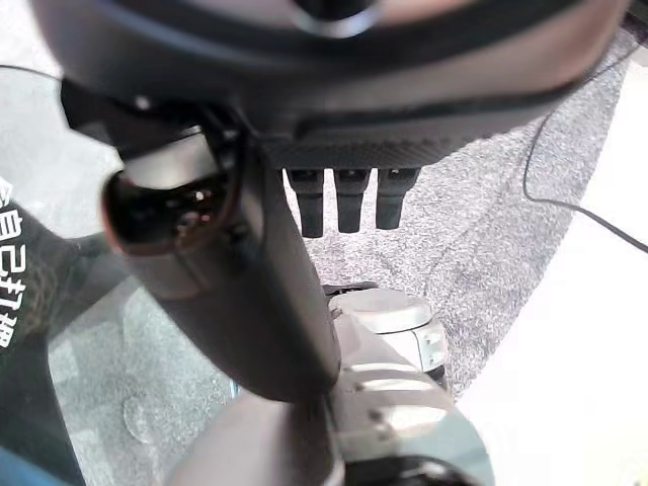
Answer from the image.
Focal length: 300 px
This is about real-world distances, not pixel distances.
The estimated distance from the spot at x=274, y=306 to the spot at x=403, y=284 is 599 mm.
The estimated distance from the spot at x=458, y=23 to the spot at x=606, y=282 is 830 mm.
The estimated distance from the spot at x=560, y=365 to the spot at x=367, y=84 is 797 mm.
